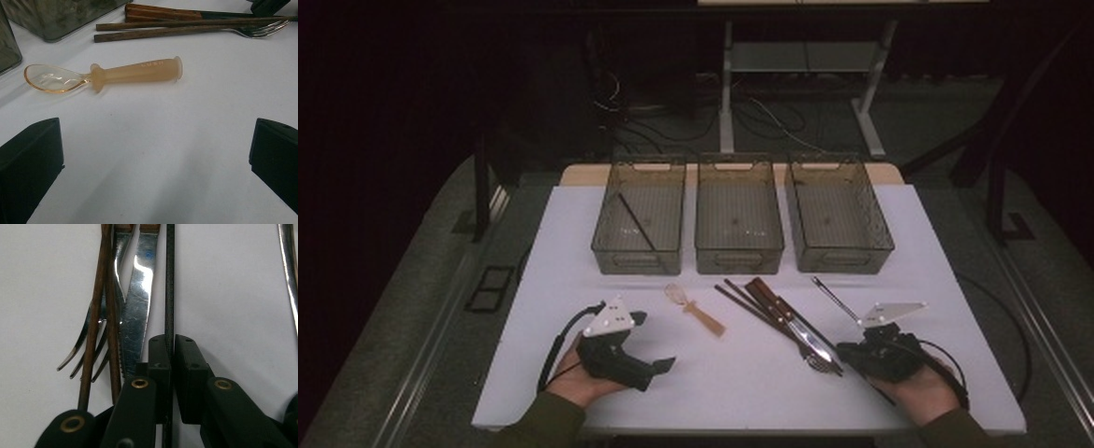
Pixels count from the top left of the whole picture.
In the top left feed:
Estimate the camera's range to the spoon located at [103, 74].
172 mm
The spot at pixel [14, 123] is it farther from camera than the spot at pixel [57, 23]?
No
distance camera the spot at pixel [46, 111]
152 mm
